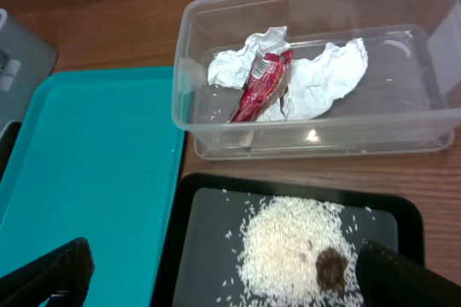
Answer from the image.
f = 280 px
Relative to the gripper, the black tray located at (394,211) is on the right.
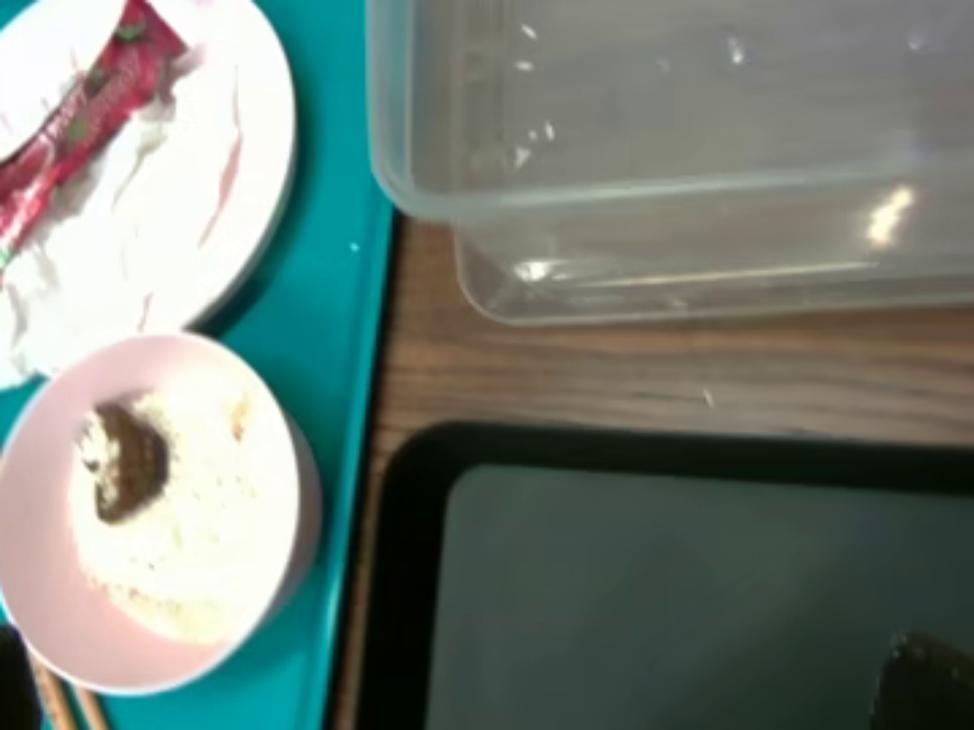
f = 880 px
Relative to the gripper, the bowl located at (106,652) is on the left.
